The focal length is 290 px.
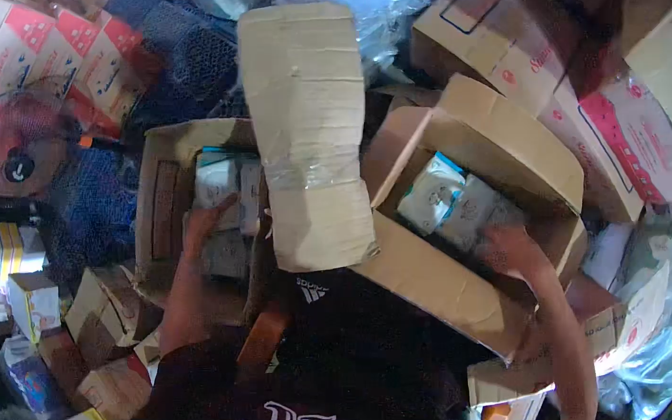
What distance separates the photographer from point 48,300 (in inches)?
26.89

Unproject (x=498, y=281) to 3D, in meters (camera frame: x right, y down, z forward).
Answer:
(0.261, 0.112, 0.403)

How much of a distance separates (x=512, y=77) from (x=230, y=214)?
70.0 cm

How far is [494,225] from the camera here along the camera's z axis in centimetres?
57.5

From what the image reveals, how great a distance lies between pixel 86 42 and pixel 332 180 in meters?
1.16

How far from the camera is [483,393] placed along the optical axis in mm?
353

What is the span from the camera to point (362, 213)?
40.8 cm

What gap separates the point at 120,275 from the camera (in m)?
0.83

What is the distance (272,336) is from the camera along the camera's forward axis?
1.421 ft

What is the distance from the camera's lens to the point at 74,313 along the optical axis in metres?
0.73

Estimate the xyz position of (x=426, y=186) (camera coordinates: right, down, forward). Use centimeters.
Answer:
(19.5, -5.0, 60.3)

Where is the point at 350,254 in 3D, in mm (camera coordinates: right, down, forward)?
(21, 61, 398)

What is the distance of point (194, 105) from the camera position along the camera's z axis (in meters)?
1.18

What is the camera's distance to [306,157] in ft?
1.18
